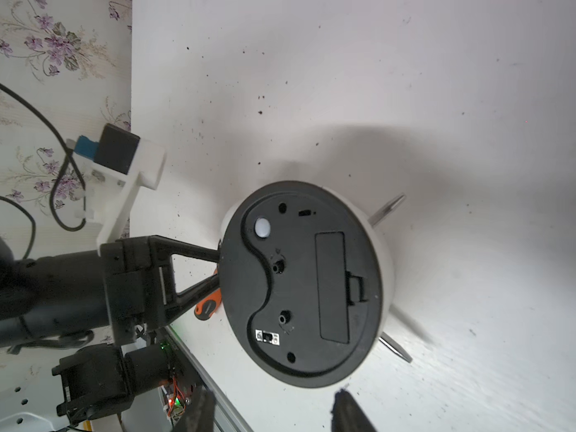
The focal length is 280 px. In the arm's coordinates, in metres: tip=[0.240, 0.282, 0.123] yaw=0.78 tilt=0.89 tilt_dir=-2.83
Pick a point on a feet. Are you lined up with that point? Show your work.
Feet: pixel (388, 206)
Spot straight below the gripper: (269, 405)
Gap right in the image ≈ -0.018 m (as if seen from straight overhead; perspective puts the point's pixel right of the landing spot)
Gap up in the image ≈ 0.067 m
Image right, in the arm's axes = (cos(yaw), sin(yaw)) = (cos(0.78), sin(0.78)) = (0.711, 0.703)
Image up, in the arm's axes = (-sin(yaw), cos(yaw)) = (-0.703, 0.711)
Move = gap right × image right + gap up × image up = -0.018 × (0.711, 0.703) + 0.067 × (-0.703, 0.711) = (-0.060, 0.035) m
Goal = tip + move = (0.240, 0.282) + (-0.060, 0.035) = (0.180, 0.317) m
Length of the move = √((-0.060)² + 0.035²) = 0.069 m
Lined up (within 0.02 m)? 0.069 ≥ 0.02, so no
